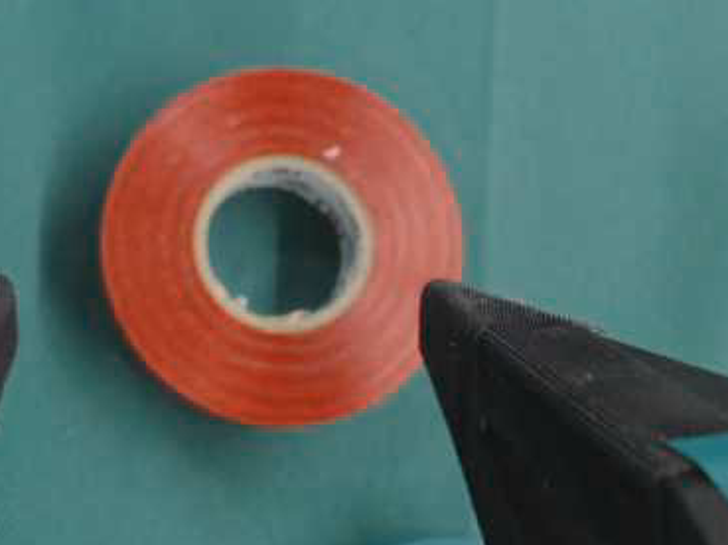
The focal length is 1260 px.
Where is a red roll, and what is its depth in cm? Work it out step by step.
Location: (308, 133)
Edges: (204, 410), (350, 83)
Apparent size = sqrt((350 - 204)^2 + (410 - 83)^2) = 358 px
True size ≈ 7.3 cm
Distance = focal length * true size / apparent size = 1260 * 7.3 / 358 = 25.7 cm
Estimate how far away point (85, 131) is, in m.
0.27
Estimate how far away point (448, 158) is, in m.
0.28
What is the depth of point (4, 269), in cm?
26.3
